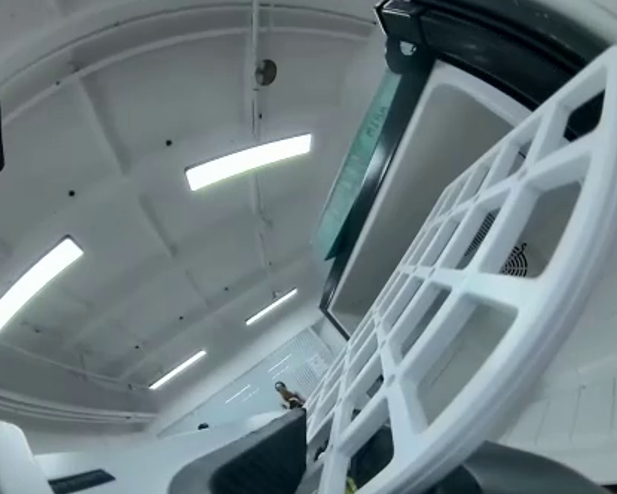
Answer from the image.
Would point (277, 103) be farther from the viewpoint than point (159, 408)?
1: No 2: Yes
Answer: 1: No
What distance separates point (232, 222) from the camera?
1: 3.49 m 2: 12.86 m 3: 6.70 m 4: 24.68 m
Answer: 1: 3.49 m
From where this photo was taken, how far away is point (170, 392)?
1: 1.07 m 2: 2.07 m 3: 0.55 m 4: 4.00 m
Answer: 4: 4.00 m
